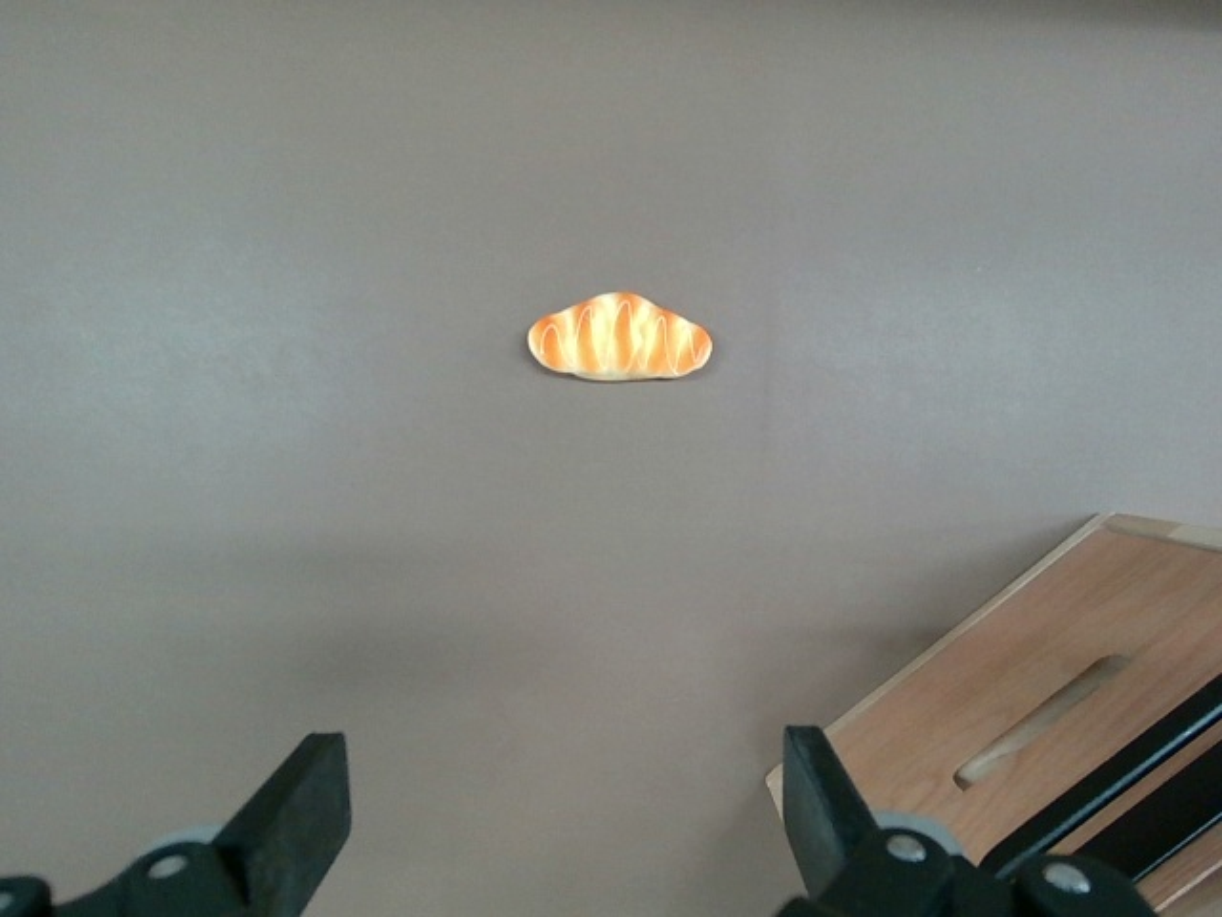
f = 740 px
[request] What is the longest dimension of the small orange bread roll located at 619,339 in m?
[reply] About 0.133 m.
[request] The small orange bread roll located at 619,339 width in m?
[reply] Close to 0.063 m.
